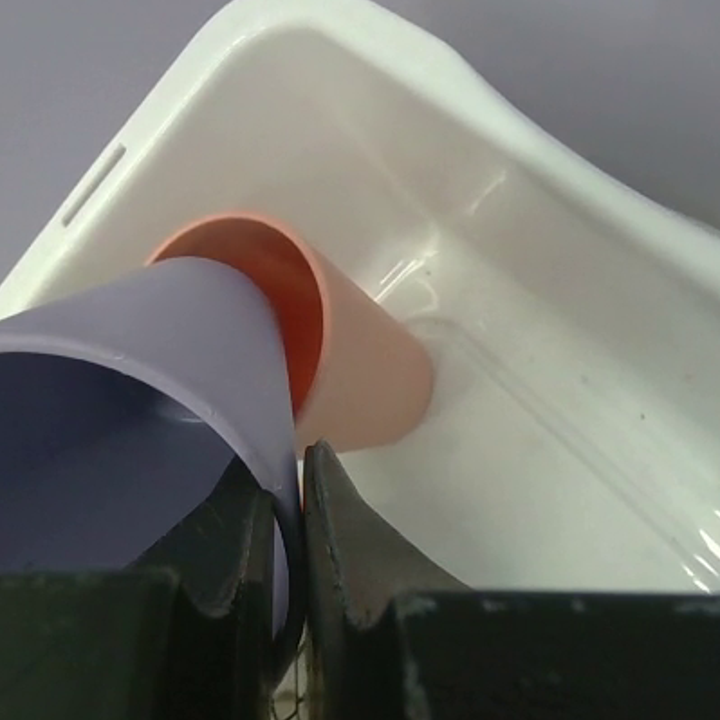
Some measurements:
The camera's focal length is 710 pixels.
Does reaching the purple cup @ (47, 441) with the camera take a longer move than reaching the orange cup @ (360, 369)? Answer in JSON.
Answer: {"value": "no"}
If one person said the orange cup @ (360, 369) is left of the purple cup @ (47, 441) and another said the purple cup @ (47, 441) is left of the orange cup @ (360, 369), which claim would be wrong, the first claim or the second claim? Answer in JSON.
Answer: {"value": "the first claim"}
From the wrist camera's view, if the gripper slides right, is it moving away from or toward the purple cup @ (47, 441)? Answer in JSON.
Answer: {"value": "away from"}
